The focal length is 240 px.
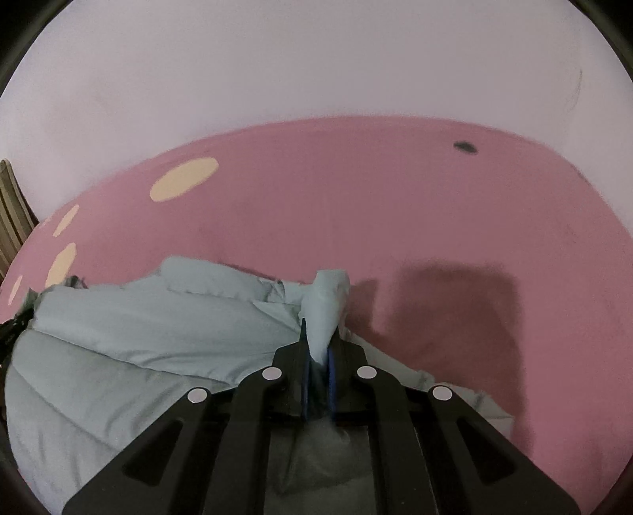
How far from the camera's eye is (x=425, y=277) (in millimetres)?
148

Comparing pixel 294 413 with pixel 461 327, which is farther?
pixel 461 327

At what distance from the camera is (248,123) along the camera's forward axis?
1.192 feet

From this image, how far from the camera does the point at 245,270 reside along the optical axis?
0.558ft

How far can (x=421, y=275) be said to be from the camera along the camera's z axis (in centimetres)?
15.0

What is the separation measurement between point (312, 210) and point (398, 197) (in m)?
0.078

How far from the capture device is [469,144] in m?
0.273

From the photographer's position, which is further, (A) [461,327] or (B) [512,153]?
(B) [512,153]

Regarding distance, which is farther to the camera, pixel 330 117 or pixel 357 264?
pixel 330 117

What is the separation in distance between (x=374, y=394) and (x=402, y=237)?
0.428ft

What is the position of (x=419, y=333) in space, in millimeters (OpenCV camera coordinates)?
(57, 38, 126)

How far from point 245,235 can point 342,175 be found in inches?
4.48

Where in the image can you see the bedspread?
(323, 297)

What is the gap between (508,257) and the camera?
0.487ft

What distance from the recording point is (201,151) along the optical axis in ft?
1.108

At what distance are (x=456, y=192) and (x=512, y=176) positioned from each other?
123 mm

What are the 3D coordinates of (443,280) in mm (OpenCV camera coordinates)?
(82, 9, 145)

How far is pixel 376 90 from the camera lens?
31.7cm
